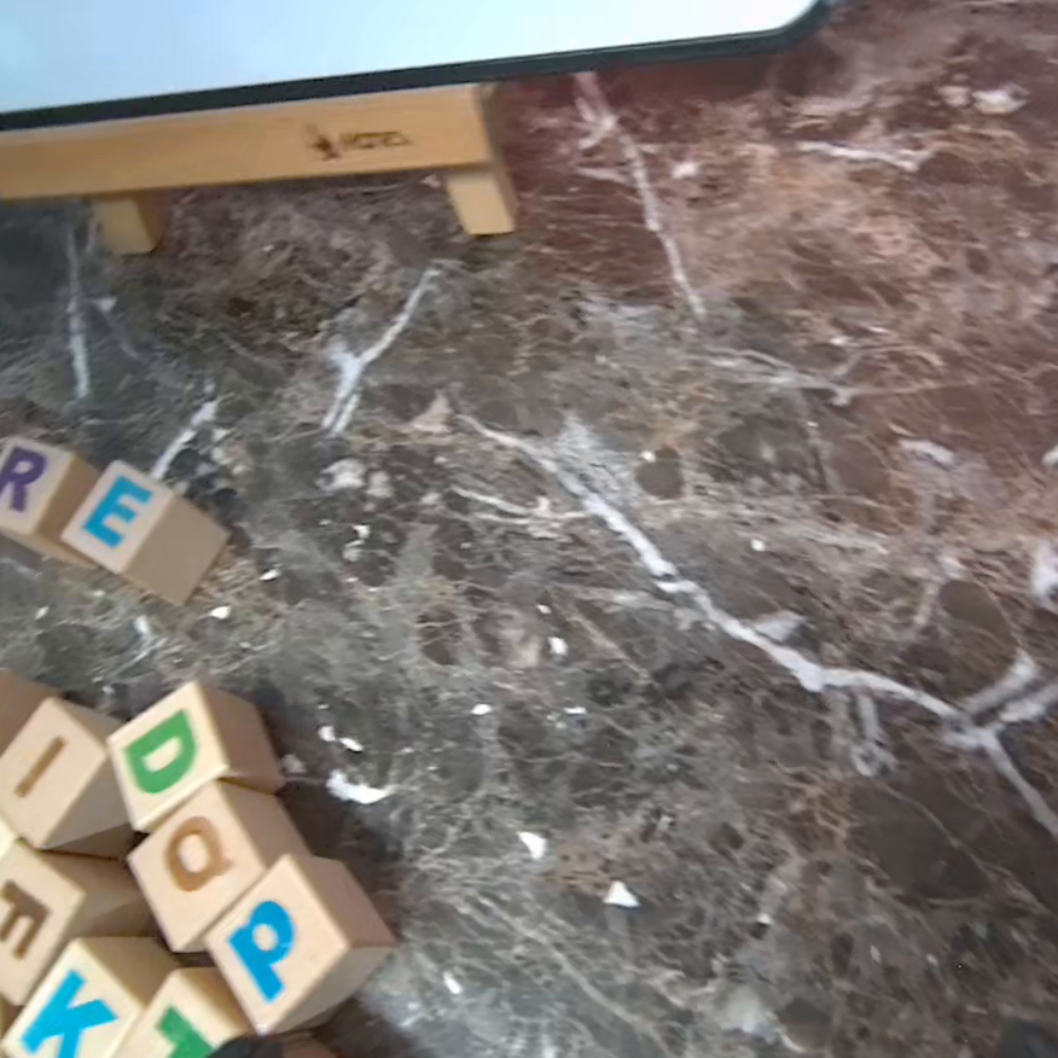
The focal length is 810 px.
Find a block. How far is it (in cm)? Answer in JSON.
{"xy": [227, 835], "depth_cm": 21.4}
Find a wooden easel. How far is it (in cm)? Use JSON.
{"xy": [122, 166], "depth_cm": 27.9}
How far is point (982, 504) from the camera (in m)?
0.238
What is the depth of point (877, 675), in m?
0.227
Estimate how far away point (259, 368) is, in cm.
30.5
